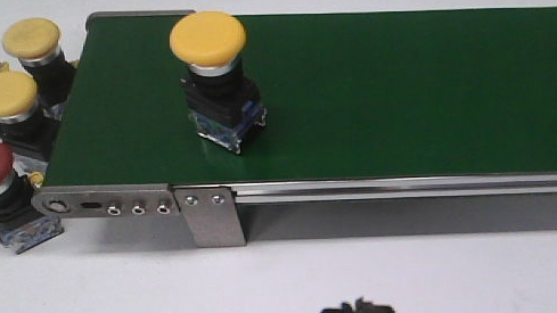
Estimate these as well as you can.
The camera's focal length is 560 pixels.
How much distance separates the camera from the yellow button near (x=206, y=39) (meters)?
I'd estimate 0.288 m.
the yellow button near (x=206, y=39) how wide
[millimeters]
I'd put it at 38 mm.
